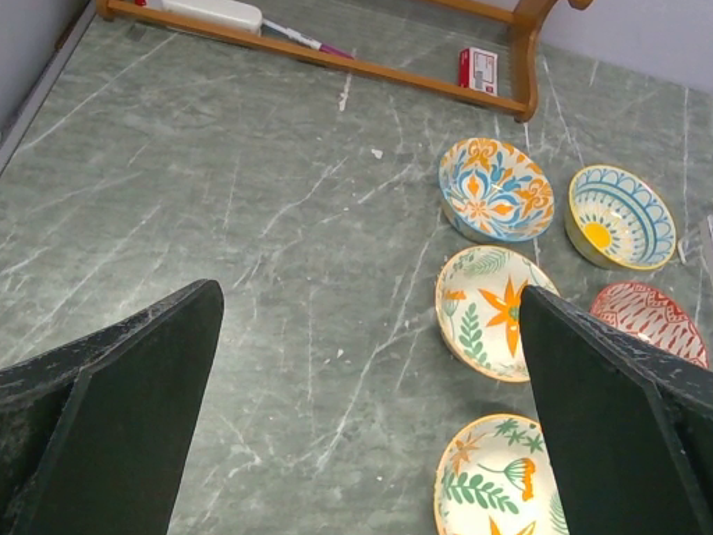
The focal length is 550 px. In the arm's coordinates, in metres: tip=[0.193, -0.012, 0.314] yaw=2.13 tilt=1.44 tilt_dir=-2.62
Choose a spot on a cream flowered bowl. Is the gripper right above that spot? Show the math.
Cream flowered bowl: at (481, 283)
Where the gripper would land: (265, 465)
Error right in the image ≈ 0.176 m
Error up in the image ≈ 0.163 m
Image right, in the arm's axes = (cos(yaw), sin(yaw)) = (cos(2.13), sin(2.13)) = (-0.531, 0.848)
Image up, in the arm's axes = (-sin(yaw), cos(yaw)) = (-0.848, -0.531)
Move = error right * image right + error up * image up = 0.176 * (-0.531, 0.848) + 0.163 * (-0.848, -0.531) = (-0.232, 0.063) m
Target = tip + move = (0.193, -0.012) + (-0.232, 0.063) = (-0.039, 0.051) m
Length of the move = sqrt((-0.232)^2 + 0.063^2) = 0.240 m
Lined up (within 0.02 m)? 0.240 >= 0.02, so no
